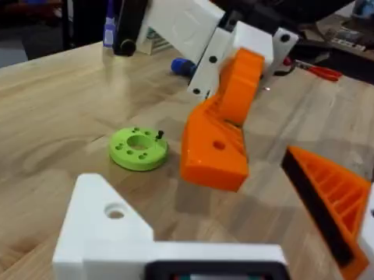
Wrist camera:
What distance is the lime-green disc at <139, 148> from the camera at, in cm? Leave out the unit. 44.4
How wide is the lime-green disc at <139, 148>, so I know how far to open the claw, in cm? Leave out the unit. 8.6
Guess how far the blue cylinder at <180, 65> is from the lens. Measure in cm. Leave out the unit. 67.2
